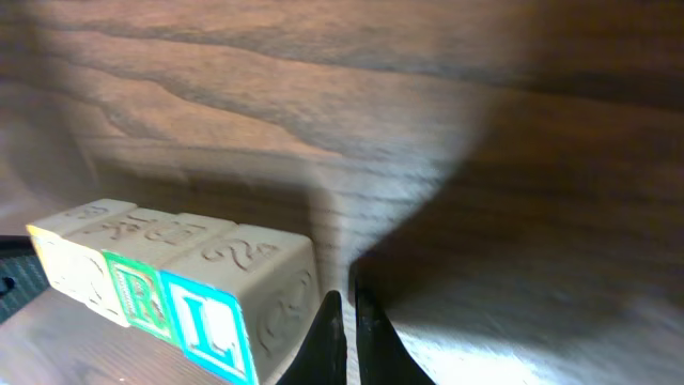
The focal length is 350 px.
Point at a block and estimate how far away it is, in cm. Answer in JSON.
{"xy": [241, 287], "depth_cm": 8.2}
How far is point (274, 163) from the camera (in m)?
0.10
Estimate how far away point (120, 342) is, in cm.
21.7
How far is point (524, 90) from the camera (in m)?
0.06
